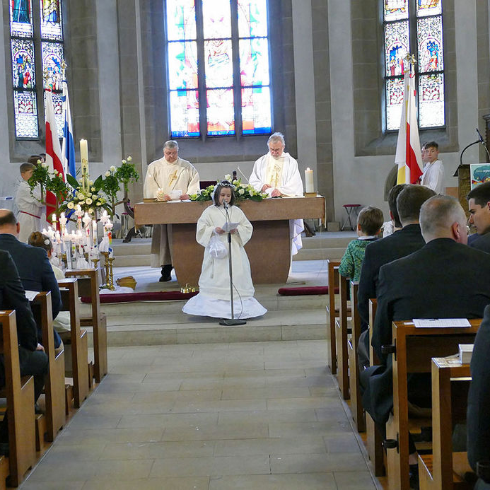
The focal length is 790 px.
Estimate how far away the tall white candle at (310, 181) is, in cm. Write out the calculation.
Edges: (308, 167), (310, 193)
True span ~ 29.3 cm
Apparent span = sqrt((310 - 308)**2 + (193 - 167)**2) = 26 px
Depth = focal length * true span / apparent span = 790 * 29.3 / 26 = 890.3 cm
